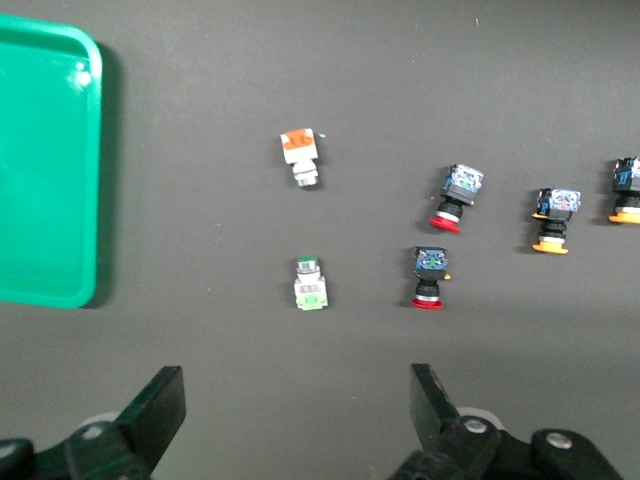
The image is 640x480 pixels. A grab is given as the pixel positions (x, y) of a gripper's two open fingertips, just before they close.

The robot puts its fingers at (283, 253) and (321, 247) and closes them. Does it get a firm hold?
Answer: No

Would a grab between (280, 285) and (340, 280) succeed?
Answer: Yes

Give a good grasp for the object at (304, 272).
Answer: [[288, 282], [332, 279]]

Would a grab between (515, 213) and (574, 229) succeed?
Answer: Yes

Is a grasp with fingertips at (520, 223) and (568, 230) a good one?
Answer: Yes

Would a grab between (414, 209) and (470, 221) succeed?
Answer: Yes

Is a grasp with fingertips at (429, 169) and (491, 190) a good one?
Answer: Yes

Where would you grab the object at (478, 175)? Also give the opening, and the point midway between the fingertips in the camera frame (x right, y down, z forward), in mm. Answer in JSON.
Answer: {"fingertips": [[430, 190], [471, 209]], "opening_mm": 58, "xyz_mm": [158, -54, 476]}

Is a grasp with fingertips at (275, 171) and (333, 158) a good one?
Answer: Yes

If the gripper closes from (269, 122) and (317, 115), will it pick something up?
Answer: No

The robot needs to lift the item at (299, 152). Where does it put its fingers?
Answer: [[280, 164], [325, 153]]

